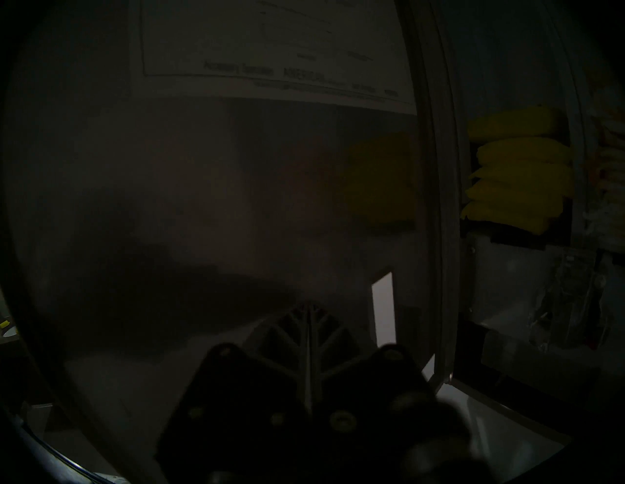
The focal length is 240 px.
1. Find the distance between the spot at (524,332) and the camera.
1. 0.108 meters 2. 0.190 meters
2
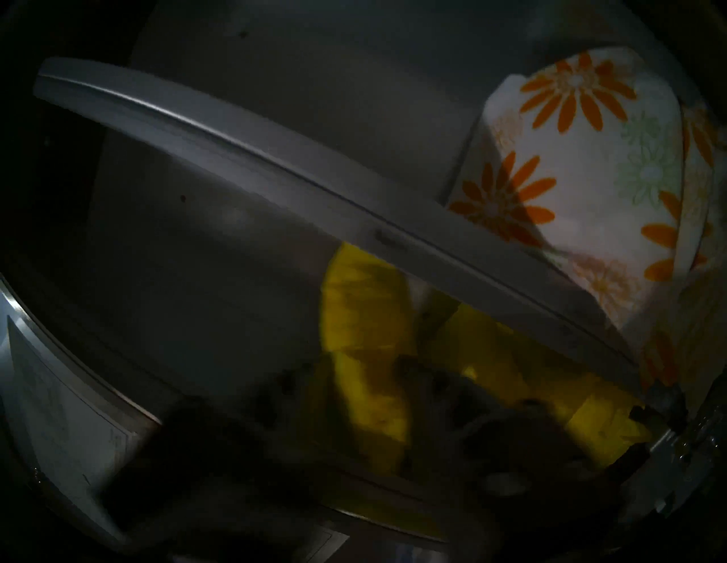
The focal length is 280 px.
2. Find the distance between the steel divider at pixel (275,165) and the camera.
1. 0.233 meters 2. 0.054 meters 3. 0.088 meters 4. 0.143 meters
3
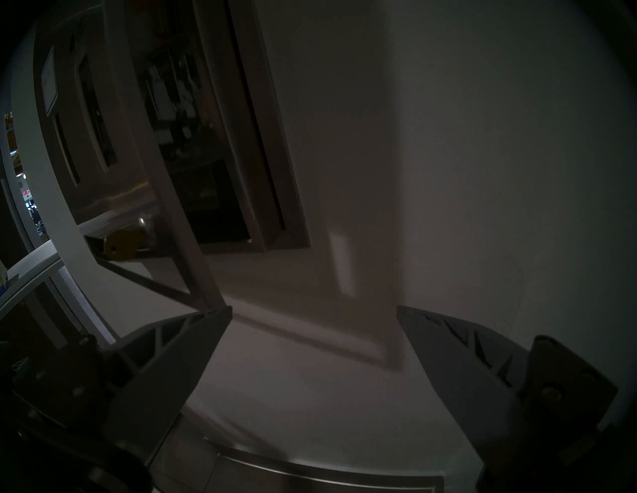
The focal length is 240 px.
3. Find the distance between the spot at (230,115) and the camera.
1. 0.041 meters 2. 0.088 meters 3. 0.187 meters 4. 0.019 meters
3
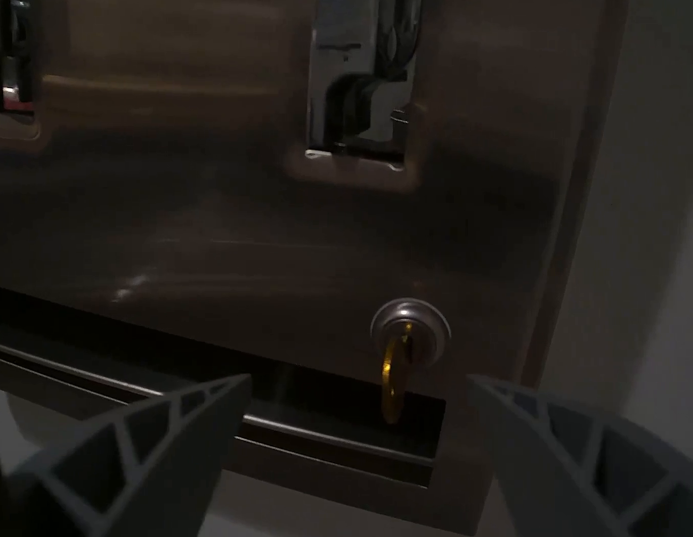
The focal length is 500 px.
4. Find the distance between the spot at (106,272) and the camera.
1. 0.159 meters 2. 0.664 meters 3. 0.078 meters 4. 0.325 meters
1
